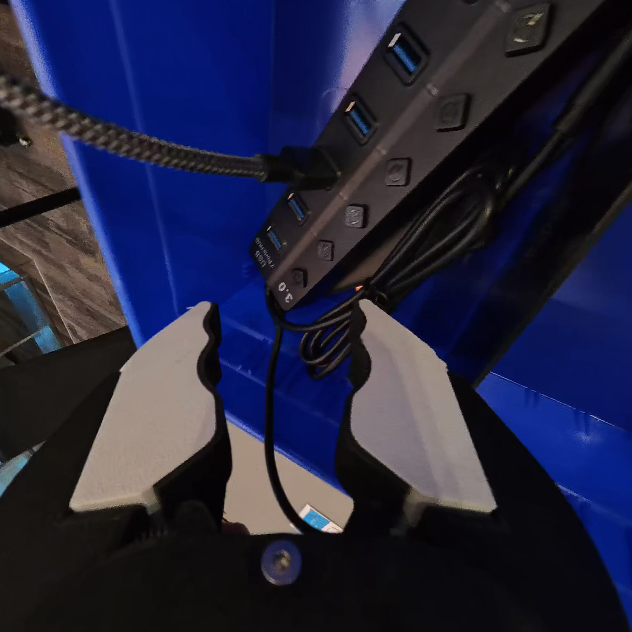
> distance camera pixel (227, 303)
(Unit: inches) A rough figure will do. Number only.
8
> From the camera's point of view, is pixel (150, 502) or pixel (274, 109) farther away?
pixel (274, 109)
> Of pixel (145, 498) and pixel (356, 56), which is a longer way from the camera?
pixel (356, 56)
